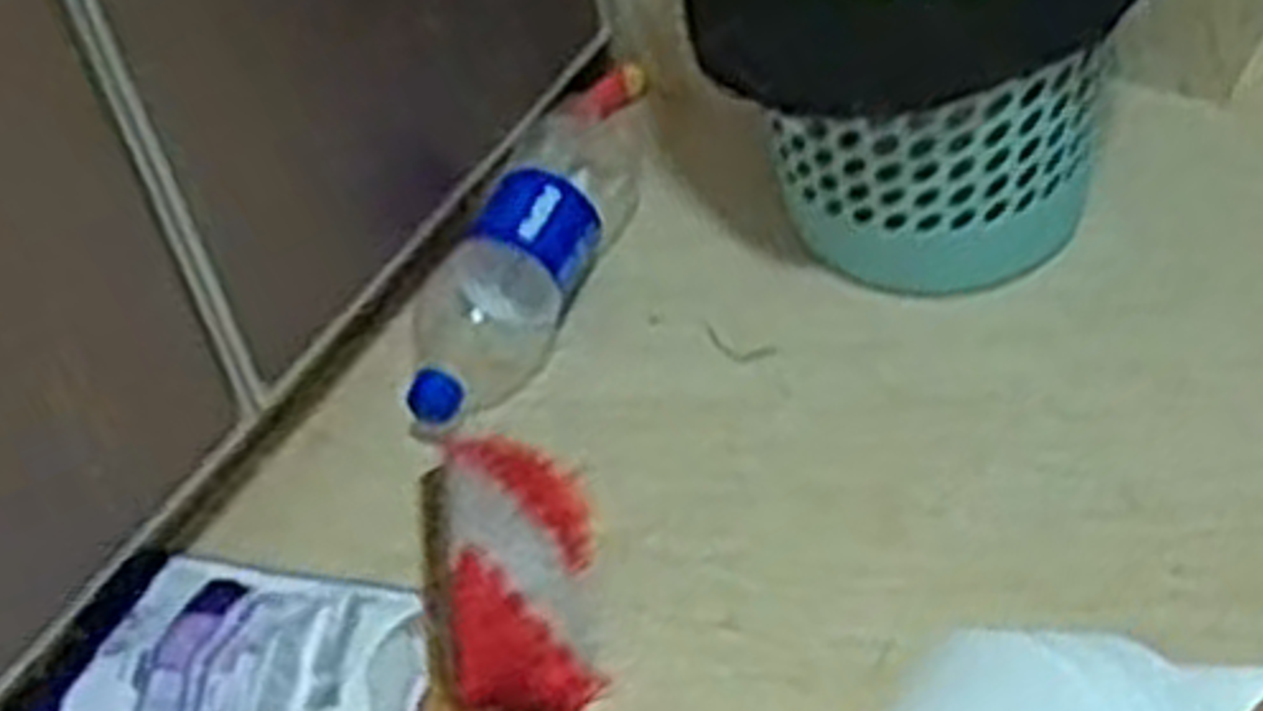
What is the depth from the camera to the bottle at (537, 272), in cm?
114.5
